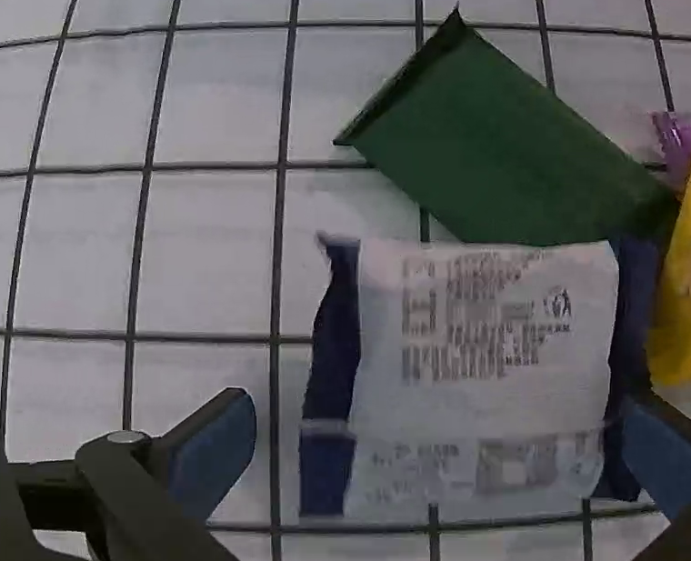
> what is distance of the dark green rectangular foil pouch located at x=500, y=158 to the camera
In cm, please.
Roughly 16.9 cm.
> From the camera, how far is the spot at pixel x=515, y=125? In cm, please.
Roughly 17.0 cm.
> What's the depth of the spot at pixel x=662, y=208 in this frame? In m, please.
0.163 m or so.
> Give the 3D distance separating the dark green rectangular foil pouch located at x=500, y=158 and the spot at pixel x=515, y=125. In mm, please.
That's roughly 11 mm.
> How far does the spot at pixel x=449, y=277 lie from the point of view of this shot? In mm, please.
146 mm, roughly.
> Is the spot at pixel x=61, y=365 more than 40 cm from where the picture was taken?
No
